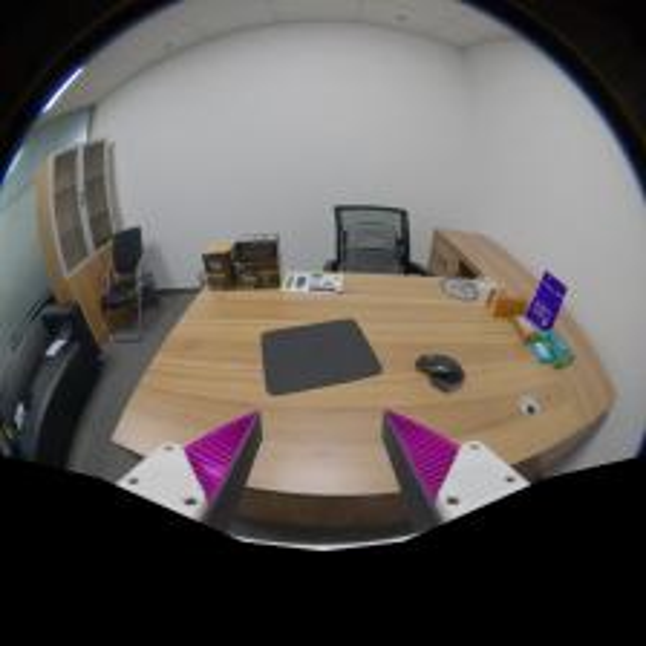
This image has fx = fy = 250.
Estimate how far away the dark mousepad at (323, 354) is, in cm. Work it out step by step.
Real size: about 26.0 cm
Endpoints: (262, 365), (370, 347)
Apparent size = sqrt((370 - 262)^2 + (365 - 347)^2) = 109 px
Distance from the camera = focal length * real size / apparent size = 250 * 26.0 / 109 = 59.6 cm
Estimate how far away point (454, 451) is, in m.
0.099
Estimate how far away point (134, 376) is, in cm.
138.4
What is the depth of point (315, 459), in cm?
38.2
